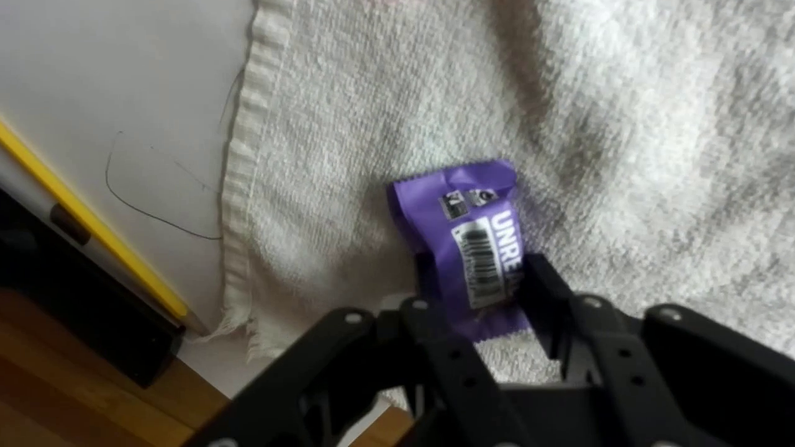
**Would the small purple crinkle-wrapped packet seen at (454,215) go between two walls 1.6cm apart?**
No.

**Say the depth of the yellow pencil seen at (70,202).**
The depth is 22.7cm.

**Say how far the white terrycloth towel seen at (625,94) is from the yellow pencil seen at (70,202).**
Just about 25.2cm.

